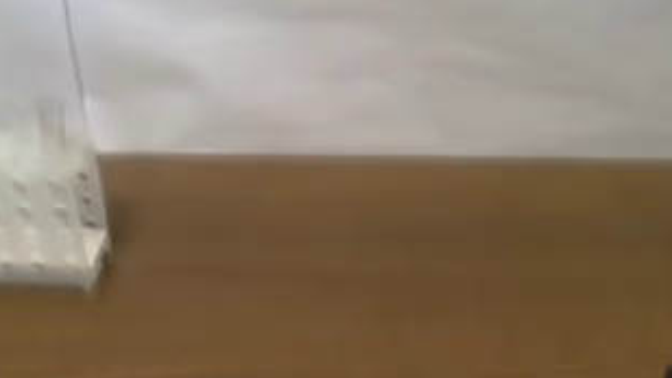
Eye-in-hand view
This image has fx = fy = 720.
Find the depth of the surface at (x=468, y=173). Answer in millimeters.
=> 621 millimeters
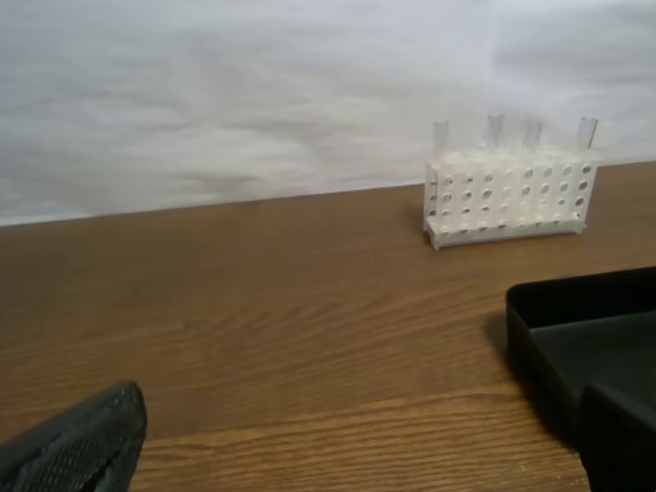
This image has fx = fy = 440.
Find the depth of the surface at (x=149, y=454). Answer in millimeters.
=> 296 millimeters
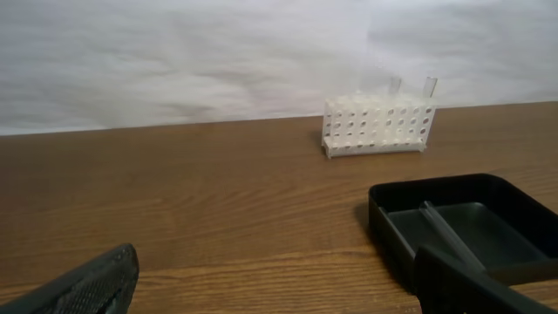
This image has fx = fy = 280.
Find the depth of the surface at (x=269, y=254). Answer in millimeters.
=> 315 millimeters
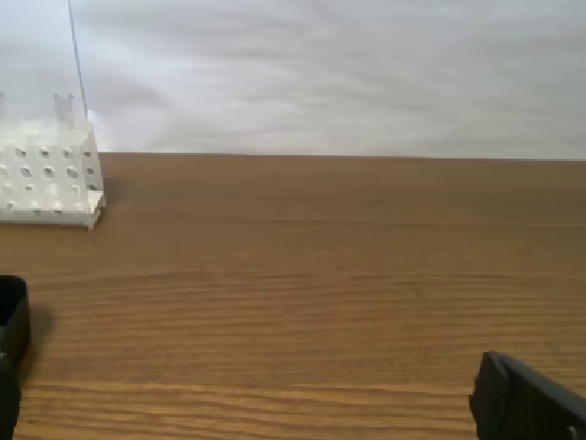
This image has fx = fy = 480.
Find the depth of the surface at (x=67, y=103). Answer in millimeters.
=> 536 millimeters
